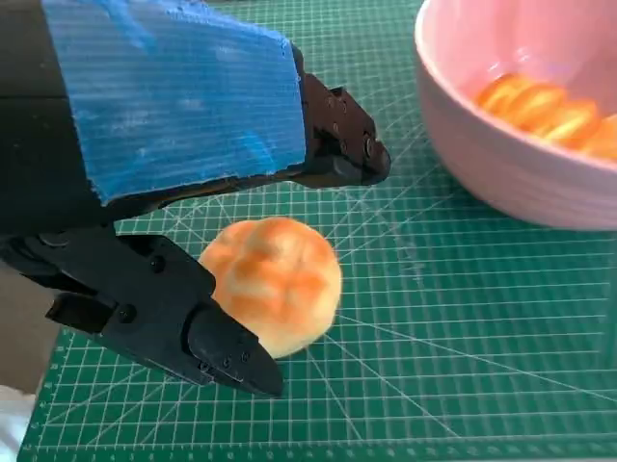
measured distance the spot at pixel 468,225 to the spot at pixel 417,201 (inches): 1.4
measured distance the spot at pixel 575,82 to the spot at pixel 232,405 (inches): 11.9
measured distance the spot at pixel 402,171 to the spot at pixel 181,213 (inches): 6.1
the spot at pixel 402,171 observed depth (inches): 10.4
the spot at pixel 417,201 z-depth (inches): 9.9
